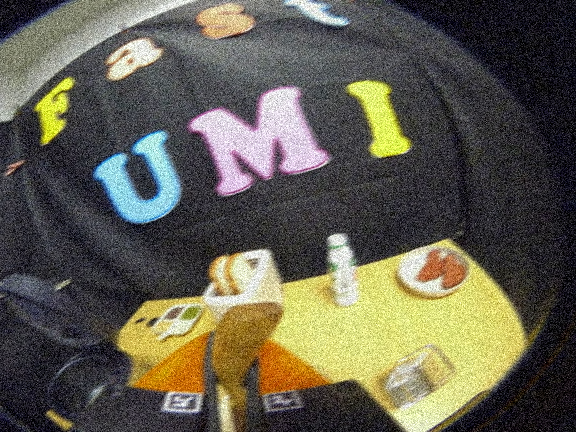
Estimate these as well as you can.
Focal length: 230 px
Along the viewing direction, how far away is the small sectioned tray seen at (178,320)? 557mm
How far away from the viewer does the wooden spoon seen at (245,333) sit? 79mm
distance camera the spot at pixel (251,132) 658mm
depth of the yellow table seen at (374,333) 407mm
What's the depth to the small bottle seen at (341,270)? 492mm
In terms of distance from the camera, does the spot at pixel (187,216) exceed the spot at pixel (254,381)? yes
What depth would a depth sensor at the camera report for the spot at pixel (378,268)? 648mm
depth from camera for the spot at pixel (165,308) 665mm
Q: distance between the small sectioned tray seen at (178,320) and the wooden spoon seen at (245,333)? 650mm
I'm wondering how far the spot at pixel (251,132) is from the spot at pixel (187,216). 379mm
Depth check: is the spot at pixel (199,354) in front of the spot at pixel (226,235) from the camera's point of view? yes
